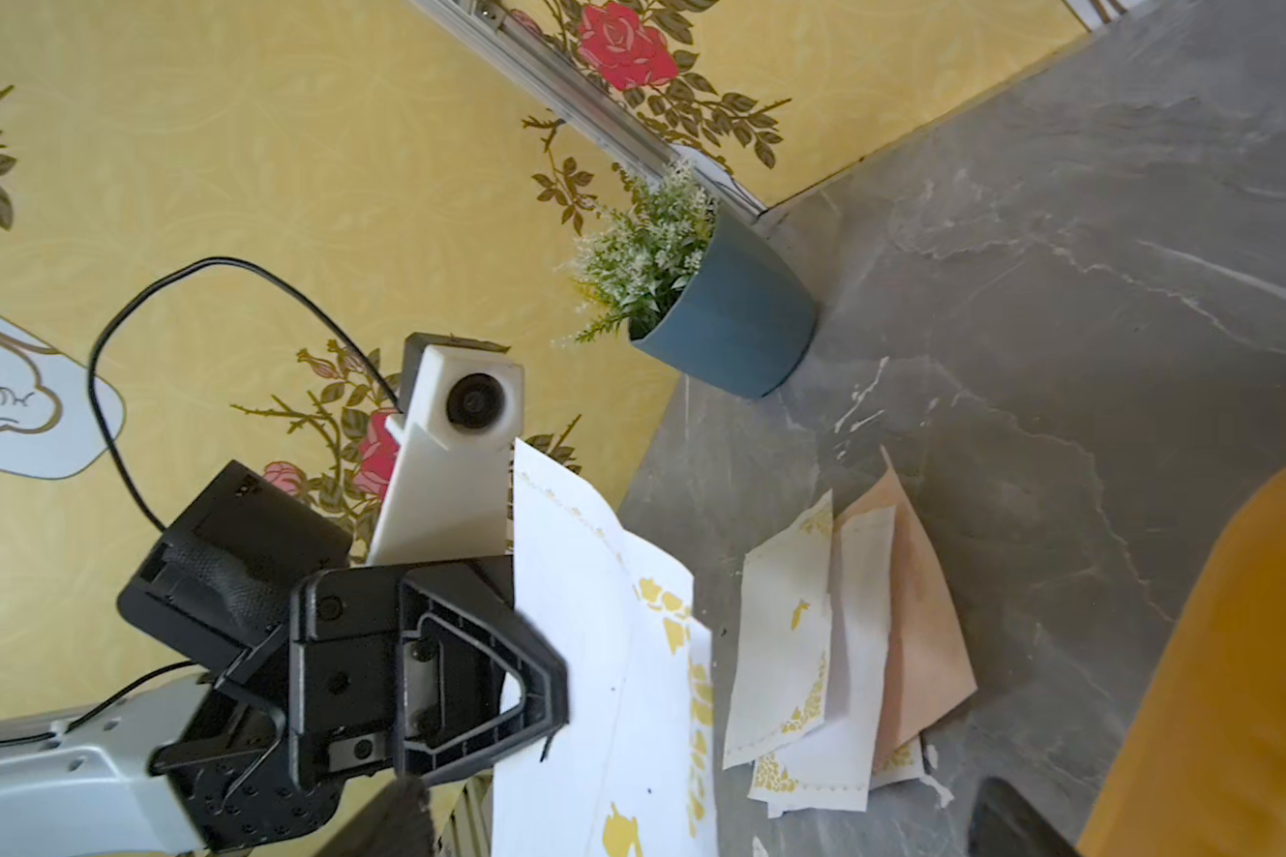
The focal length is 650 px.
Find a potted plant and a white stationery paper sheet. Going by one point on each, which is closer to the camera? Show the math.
Potted plant: pixel (676, 275), depth ≈ 50.6 cm
White stationery paper sheet: pixel (780, 682), depth ≈ 38.1 cm
Compare the depths: 38.1 < 50.6
Answer: white stationery paper sheet
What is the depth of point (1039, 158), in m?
0.42
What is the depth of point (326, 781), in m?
0.20
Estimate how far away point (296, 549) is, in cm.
25.3
